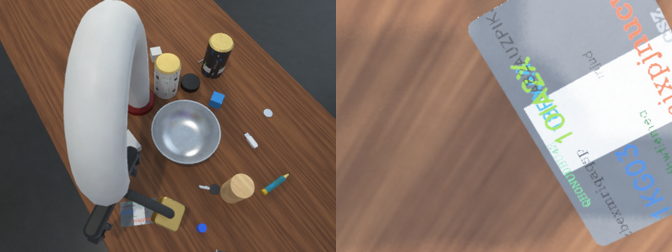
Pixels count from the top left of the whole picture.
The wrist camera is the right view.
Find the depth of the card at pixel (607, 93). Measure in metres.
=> 0.188 metres.
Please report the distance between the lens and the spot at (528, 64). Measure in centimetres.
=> 18.9 centimetres.
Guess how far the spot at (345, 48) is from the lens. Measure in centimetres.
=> 19.8 centimetres.
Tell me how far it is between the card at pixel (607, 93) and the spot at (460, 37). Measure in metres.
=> 0.048 metres.
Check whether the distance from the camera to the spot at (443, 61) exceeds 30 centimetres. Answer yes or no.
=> No.
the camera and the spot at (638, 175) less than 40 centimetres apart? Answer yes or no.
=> Yes.
